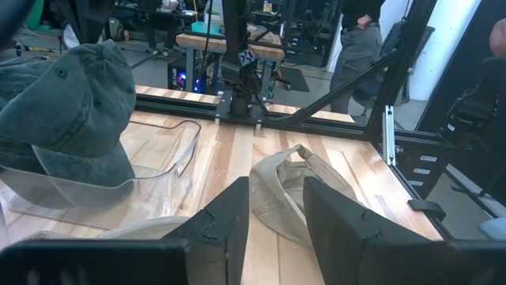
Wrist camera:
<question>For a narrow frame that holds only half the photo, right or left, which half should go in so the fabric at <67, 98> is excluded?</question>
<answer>Right</answer>
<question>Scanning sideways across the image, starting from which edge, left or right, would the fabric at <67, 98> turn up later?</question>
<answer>Right</answer>
